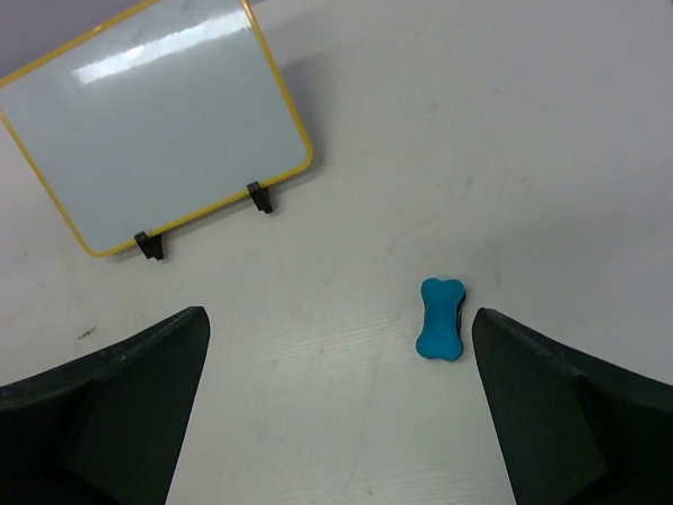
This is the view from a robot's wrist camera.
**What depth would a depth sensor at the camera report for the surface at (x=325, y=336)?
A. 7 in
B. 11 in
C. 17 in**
C.

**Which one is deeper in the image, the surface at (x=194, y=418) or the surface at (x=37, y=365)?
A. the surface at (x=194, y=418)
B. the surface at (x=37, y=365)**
B.

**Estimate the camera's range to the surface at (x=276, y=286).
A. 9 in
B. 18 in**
B.

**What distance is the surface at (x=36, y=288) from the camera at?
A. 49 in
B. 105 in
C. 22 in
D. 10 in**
C.

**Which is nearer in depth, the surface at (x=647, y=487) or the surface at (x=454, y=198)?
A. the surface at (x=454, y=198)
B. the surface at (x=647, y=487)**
B.

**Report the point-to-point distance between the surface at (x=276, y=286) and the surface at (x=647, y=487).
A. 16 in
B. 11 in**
A.

